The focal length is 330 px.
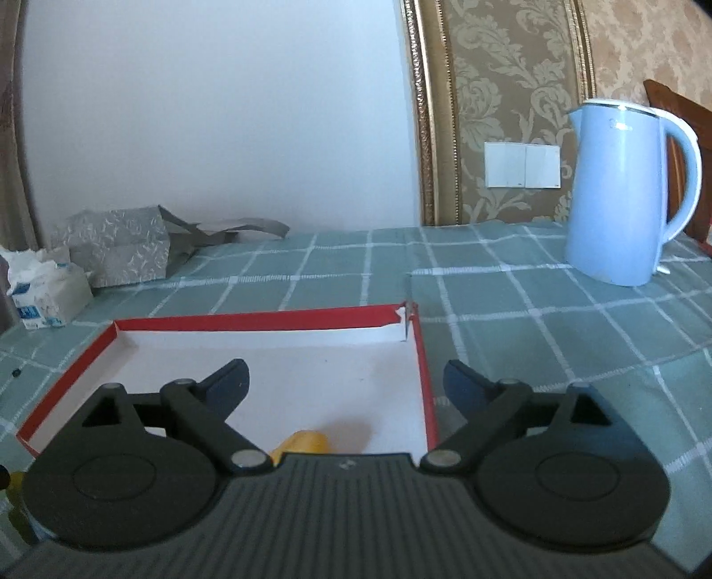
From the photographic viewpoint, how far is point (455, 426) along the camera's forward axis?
0.202 meters

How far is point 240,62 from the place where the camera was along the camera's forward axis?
59.8 centimetres

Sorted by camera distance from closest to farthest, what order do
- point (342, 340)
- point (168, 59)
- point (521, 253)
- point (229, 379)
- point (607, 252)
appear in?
point (229, 379) < point (342, 340) < point (607, 252) < point (521, 253) < point (168, 59)

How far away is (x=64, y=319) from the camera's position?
14.75 inches

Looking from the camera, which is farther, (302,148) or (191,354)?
(302,148)

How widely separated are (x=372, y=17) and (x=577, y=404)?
2.500 feet

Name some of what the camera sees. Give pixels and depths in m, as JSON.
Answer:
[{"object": "light blue kettle", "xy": [623, 192], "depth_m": 0.294}, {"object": "red box", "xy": [421, 356], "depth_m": 0.223}, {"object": "yellow fruit", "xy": [305, 443], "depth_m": 0.173}]

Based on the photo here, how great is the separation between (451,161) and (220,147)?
51.0cm

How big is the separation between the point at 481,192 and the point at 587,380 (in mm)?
477

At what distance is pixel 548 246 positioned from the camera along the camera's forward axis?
1.459ft

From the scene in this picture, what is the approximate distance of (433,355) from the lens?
27.3 cm

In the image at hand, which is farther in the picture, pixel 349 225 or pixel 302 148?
pixel 349 225

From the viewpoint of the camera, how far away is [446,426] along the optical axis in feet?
0.665

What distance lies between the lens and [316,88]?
0.622m

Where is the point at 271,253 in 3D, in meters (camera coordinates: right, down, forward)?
(-0.121, -0.048, 0.531)

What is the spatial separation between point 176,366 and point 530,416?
0.301 meters

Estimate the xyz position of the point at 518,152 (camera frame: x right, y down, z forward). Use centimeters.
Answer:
(34.2, -25.8, 55.8)

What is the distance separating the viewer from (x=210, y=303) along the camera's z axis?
399 mm
